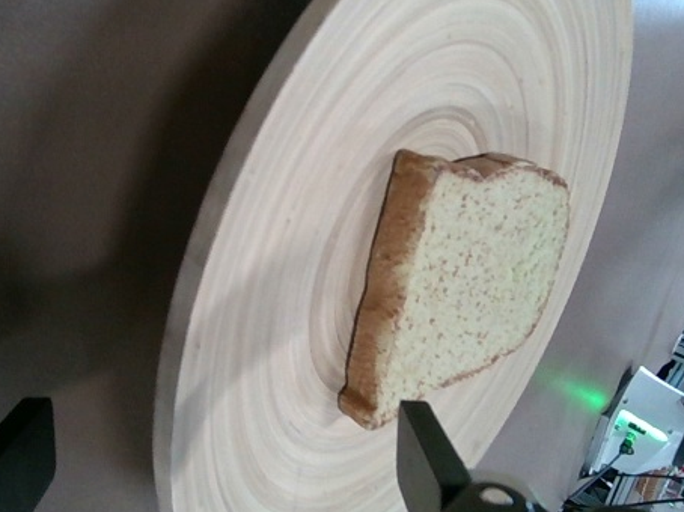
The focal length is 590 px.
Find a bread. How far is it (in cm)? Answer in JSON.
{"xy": [470, 237], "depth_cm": 25.0}
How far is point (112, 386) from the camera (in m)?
0.179
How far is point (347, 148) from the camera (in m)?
0.193
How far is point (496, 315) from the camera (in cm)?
28.9
